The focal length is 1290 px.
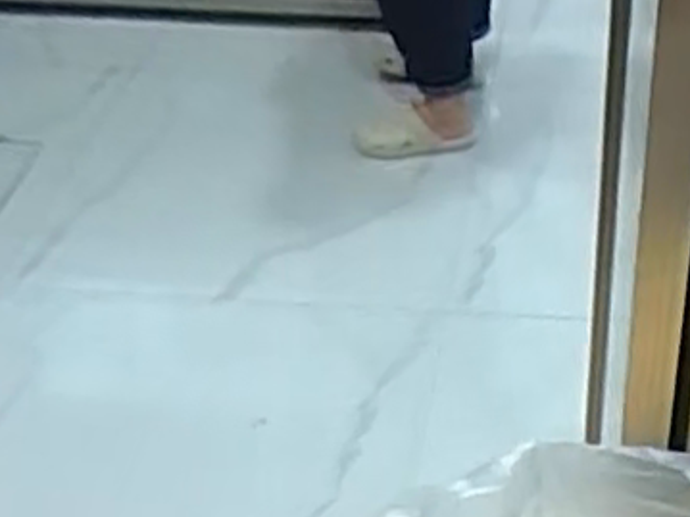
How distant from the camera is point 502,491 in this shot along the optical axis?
52.6 centimetres

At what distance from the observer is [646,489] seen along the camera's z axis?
1.772 ft

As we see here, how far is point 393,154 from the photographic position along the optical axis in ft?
8.780

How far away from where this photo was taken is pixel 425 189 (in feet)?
8.321

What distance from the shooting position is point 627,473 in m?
0.536

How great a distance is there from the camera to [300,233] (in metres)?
2.603

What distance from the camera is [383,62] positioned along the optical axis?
2.918 m
